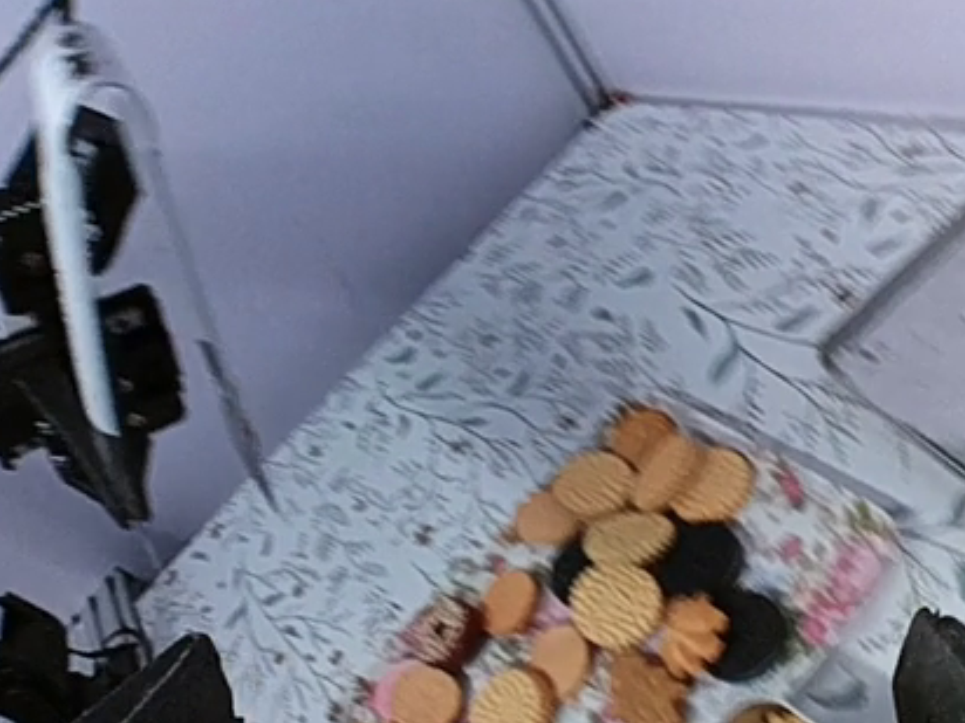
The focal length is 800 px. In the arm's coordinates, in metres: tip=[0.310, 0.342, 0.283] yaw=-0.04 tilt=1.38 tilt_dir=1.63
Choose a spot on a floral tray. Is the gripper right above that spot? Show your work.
Floral tray: pixel (818, 541)
Spot straight below the gripper: below the image
Offset right in the image ~ 0.002 m
Offset up in the image ~ 0.174 m
Image right, in the arm's axes = (cos(yaw), sin(yaw)) = (cos(-0.04), sin(-0.04)) = (0.999, -0.040)
Image up, in the arm's axes = (-sin(yaw), cos(yaw)) = (0.040, 0.999)
Move = offset right * image right + offset up * image up = 0.002 * (0.999, -0.040) + 0.174 * (0.040, 0.999) = (0.009, 0.174) m
New position = tip + move = (0.310, 0.342) + (0.009, 0.174) = (0.319, 0.516) m
Distance to move = sqrt(0.009**2 + 0.174**2) = 0.174 m
Lined up (within 0.02 m)? 0.174 >= 0.02, so no
